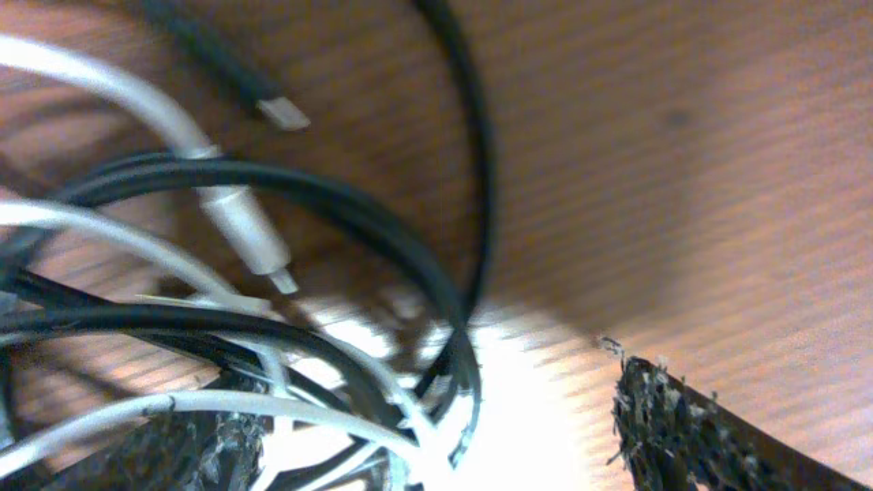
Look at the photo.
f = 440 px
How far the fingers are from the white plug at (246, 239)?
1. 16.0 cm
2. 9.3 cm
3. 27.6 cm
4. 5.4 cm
4.
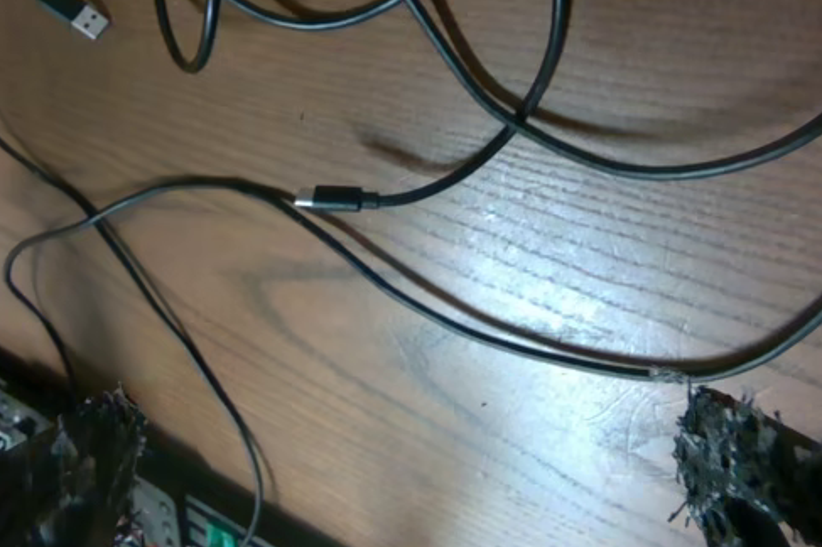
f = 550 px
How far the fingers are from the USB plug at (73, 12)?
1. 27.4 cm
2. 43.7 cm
1.
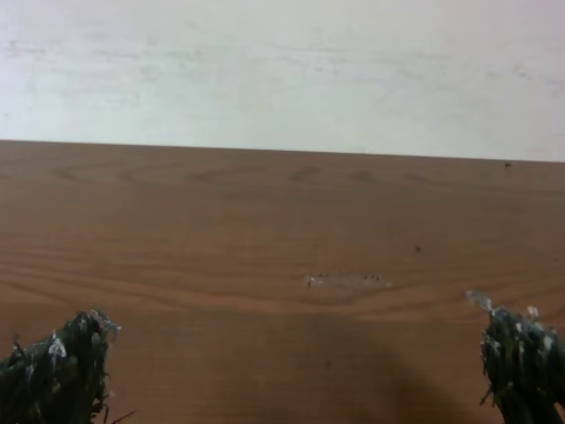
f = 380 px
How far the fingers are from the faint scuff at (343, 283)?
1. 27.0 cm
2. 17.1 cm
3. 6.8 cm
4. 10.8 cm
1.
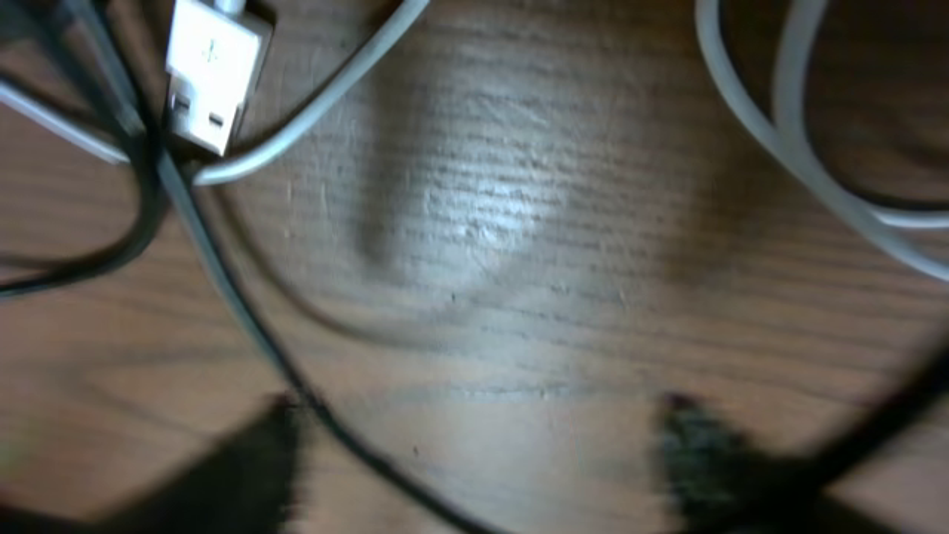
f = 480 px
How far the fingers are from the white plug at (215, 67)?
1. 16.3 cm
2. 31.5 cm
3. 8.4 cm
3.
